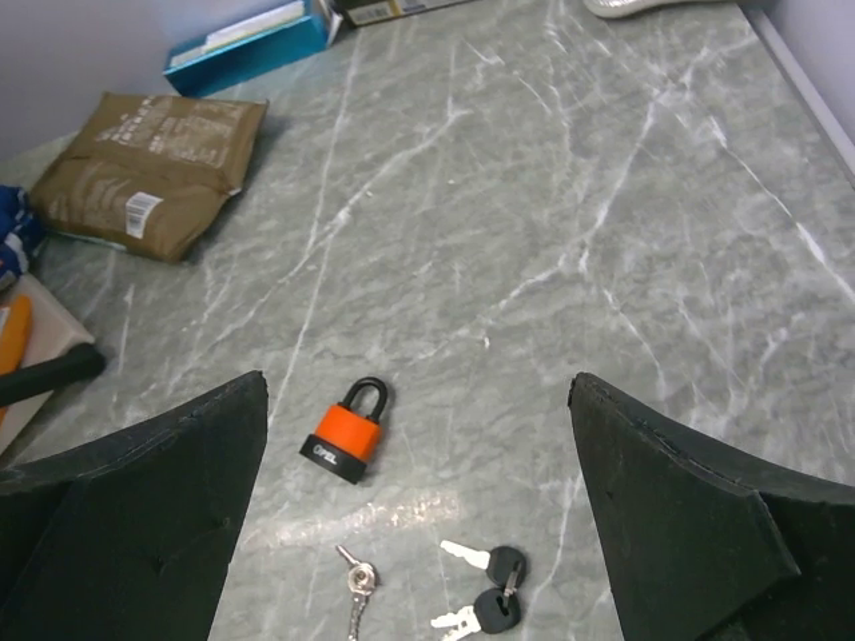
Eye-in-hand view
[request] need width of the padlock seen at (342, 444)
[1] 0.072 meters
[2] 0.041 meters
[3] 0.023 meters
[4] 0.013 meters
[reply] [2] 0.041 meters
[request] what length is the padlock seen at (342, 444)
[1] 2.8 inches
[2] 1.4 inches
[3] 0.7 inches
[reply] [1] 2.8 inches
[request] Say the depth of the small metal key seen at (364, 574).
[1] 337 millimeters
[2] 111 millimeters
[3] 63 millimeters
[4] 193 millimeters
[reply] [1] 337 millimeters
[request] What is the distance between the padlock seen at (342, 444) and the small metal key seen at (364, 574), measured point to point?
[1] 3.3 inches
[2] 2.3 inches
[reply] [1] 3.3 inches
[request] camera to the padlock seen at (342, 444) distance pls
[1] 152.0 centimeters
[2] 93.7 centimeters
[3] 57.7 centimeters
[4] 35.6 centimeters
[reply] [4] 35.6 centimeters
